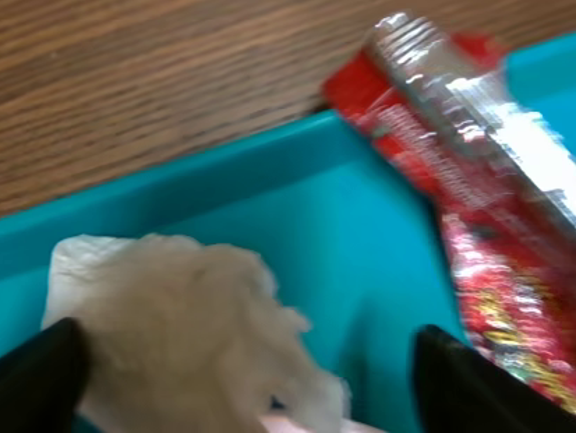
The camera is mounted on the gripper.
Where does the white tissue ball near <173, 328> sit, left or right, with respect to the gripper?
left
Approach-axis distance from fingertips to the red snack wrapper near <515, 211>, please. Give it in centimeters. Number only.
2.2
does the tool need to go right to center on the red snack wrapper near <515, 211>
yes
